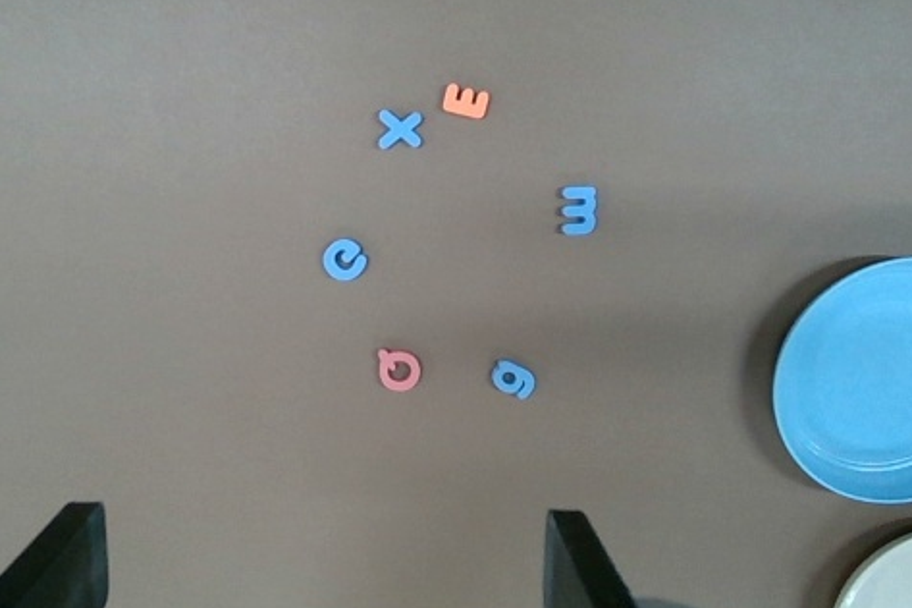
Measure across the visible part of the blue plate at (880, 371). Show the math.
True span: about 19.1 cm
Opposite edges: (879, 263), (879, 500)
Span in the image = 500 - 263 = 237 px
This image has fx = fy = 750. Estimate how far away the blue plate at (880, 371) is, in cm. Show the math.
Distance from the camera = focal length * true span / span in the image = 750 * 19.1 / 237 = 60.4 cm
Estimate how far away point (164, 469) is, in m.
0.623
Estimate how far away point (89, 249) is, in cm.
59.2
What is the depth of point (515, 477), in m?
0.615
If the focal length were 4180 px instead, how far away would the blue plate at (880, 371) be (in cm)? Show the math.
Distance from the camera = focal length * true span / span in the image = 4180 * 19.1 / 237 = 336.9 cm
